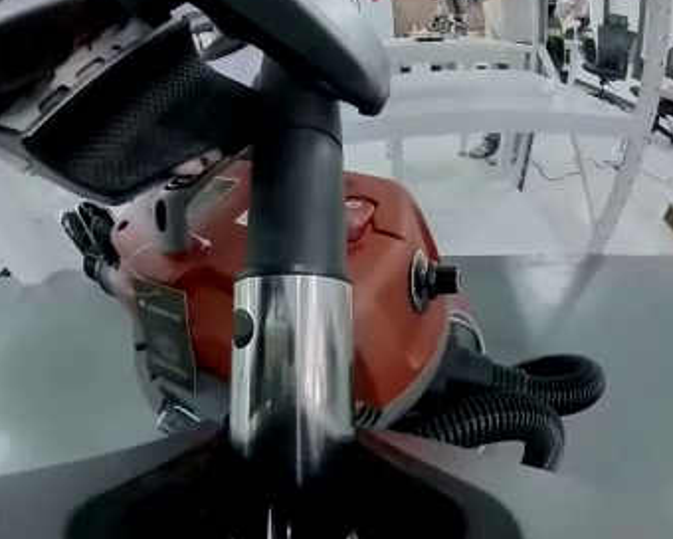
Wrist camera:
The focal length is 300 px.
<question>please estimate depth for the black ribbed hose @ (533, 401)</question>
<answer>Approximately 21.8 centimeters.</answer>
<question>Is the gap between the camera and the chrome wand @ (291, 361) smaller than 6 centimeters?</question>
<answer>No.</answer>
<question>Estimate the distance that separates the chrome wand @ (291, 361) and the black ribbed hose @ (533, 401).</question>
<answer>Approximately 23.8 centimeters.</answer>
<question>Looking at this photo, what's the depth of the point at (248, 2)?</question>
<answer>Approximately 7.3 centimeters.</answer>
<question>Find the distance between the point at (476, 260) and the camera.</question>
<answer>Approximately 77.5 centimeters.</answer>
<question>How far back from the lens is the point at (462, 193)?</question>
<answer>Approximately 124.0 centimeters.</answer>
